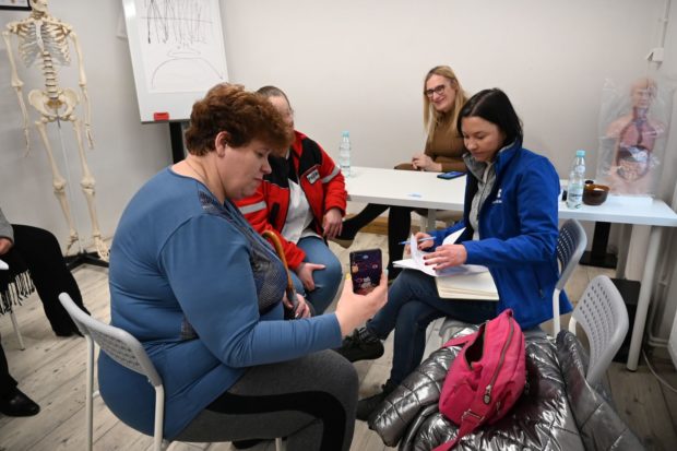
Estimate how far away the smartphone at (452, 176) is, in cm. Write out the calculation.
Edges: (437, 176), (465, 174)
Real size across the view ≈ 15.7 cm
Size in pixels = √((465 - 437)² + (176 - 174)²) = 28 px
Focal length ≈ 490 px
Depth = focal length · real size / size in pixels = 490 · 15.7 / 28 = 274.8 cm
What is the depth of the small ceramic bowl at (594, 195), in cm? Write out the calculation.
Edges: (582, 192), (609, 192)
Real size across the view ≈ 11.5 cm
Size in pixels = 609 - 582 = 27 px
Depth = focal length · real size / size in pixels = 490 · 11.5 / 27 = 208.7 cm
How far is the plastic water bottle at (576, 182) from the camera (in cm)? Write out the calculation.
Edges: (580, 149), (572, 208)
Real size across the view ≈ 25.9 cm
Size in pixels = √((580 - 572)² + (208 - 149)²) = 60 px
Depth = focal length · real size / size in pixels = 490 · 25.9 / 60 = 211.5 cm
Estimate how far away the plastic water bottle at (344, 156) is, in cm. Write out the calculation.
Edges: (345, 131), (345, 176)
Real size across the view ≈ 25.8 cm
Size in pixels = 176 - 131 = 45 px
Depth = focal length · real size / size in pixels = 490 · 25.8 / 45 = 280.9 cm
